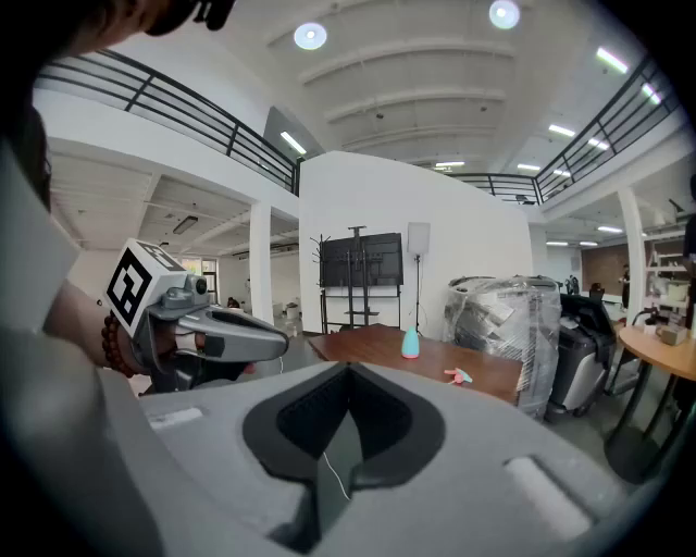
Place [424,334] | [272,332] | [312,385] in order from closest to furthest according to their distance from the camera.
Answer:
[312,385], [272,332], [424,334]

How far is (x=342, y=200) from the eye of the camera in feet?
8.410

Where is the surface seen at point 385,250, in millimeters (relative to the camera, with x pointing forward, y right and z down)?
(2111, 457, -372)

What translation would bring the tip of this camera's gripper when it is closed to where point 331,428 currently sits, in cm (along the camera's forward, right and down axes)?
(-2.6, -0.5, 3.9)

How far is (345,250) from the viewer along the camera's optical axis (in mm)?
2236

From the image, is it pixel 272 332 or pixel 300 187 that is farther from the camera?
pixel 300 187

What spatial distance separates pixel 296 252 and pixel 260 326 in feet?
14.797

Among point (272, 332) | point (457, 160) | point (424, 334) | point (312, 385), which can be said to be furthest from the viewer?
point (457, 160)

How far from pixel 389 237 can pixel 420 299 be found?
91.8 centimetres

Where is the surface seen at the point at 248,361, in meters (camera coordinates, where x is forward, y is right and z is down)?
(0.136, -0.100, 0.081)

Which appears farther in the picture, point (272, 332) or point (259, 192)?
point (259, 192)

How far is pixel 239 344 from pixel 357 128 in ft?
18.723

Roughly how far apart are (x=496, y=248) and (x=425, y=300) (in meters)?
1.263

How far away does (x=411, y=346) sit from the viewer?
68.9 cm

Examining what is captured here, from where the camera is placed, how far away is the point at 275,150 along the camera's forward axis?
2.561 metres

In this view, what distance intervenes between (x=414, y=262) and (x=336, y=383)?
2.190 meters

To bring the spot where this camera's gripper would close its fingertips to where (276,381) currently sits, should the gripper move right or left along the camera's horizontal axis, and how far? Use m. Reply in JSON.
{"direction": "left", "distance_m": 0.031}

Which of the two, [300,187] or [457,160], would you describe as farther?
[457,160]

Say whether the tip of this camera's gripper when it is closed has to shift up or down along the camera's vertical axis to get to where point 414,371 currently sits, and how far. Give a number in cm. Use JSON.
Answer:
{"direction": "down", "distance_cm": 31.3}

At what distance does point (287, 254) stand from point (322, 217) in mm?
2215

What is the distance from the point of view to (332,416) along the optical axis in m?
0.082

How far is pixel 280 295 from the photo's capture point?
4438 millimetres

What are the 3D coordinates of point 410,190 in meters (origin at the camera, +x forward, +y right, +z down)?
(2.179, 0.882, -1.301)

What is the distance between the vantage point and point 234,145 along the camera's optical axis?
179.3 centimetres

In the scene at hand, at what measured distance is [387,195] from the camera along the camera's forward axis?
2281 millimetres

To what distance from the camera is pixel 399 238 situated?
2071 millimetres

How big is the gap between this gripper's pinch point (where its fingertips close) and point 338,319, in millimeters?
2457
